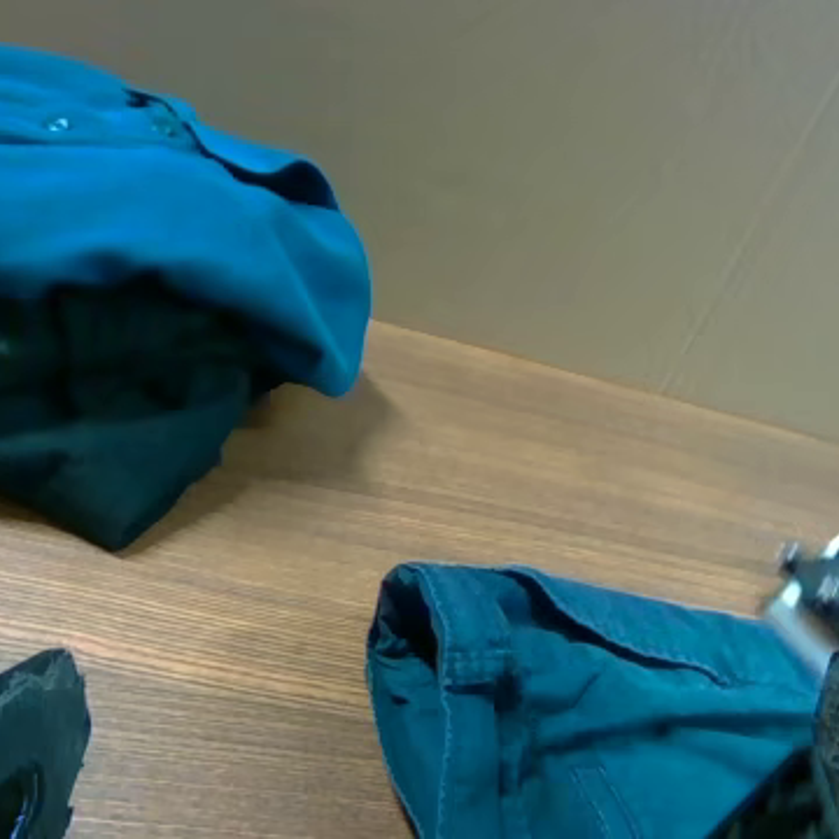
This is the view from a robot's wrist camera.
the blue fabric near column 54, row 178 forward separation from the fingertips along the approach axis: 260 millimeters
finger alignment to the blue fabric near column 54, row 178: 171 millimeters to the left; 24 millimeters up
finger alignment to the cloth near column 593, row 711: 53 millimeters to the right; 159 millimeters down
gripper advance to level with the cloth near column 593, row 711: 143 millimeters
